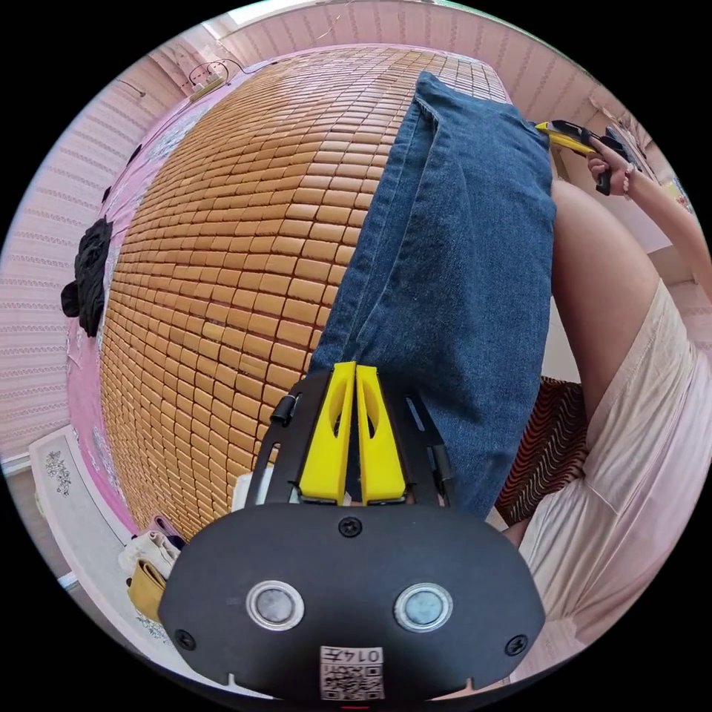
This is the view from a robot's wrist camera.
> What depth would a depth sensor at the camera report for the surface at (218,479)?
Approx. 25.3 cm.
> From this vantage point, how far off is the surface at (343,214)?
Approx. 21.1 cm.
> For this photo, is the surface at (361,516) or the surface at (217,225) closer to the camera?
The surface at (361,516).
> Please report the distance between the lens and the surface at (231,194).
Approx. 23.1 cm.
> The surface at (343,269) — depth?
Approx. 21.5 cm.
